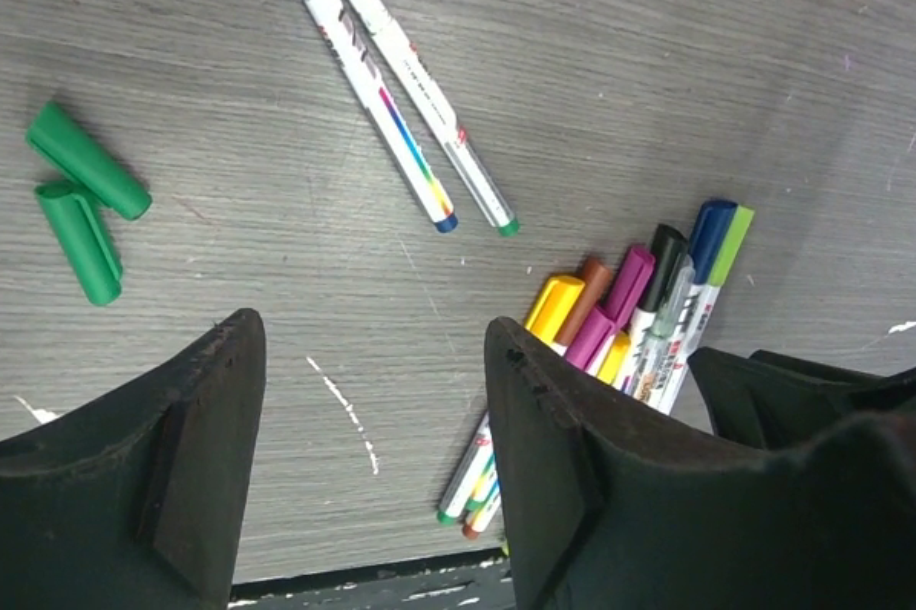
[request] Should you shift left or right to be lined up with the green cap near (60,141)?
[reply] Left, judging by the image.
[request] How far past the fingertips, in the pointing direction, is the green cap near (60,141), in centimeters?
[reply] The green cap near (60,141) is 6.1 centimeters ahead.
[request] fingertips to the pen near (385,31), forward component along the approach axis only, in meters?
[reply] 0.106 meters from the fingertips.
